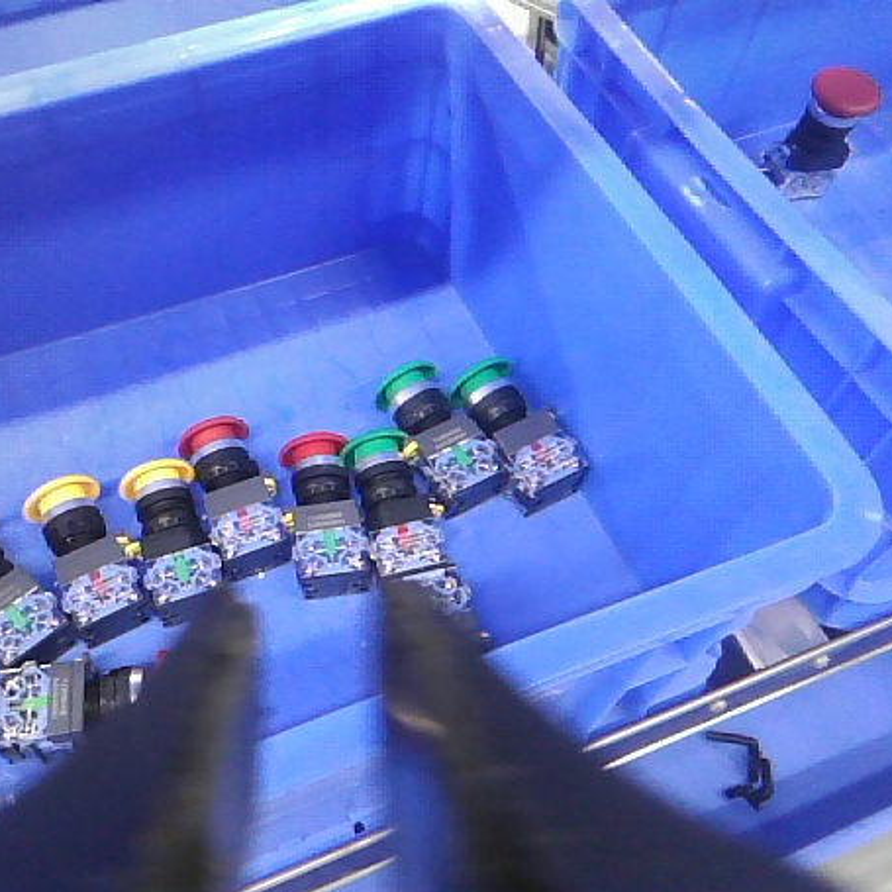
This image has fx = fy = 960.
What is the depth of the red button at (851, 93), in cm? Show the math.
Real span ≈ 3.7 cm
Endpoints: (814, 93), (881, 93)
Span in pixels = 881 - 814 = 67 px
Depth = focal length * real span / span in pixels = 960 * 3.7 / 67 = 53.0 cm
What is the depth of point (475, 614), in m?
0.441
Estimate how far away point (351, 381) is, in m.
0.535
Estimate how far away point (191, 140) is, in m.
0.470
